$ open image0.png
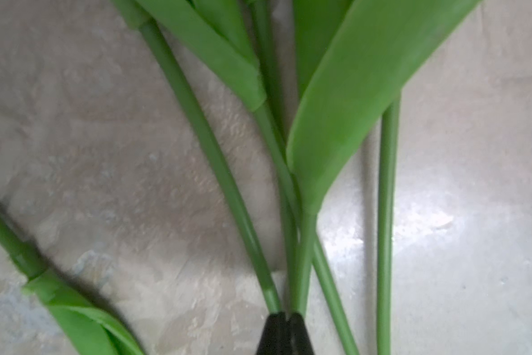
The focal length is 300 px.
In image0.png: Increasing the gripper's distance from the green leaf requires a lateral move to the right.
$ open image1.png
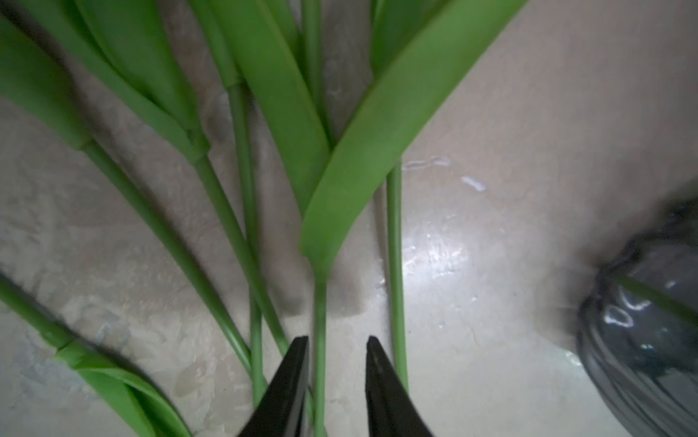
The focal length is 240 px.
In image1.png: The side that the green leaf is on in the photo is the left.
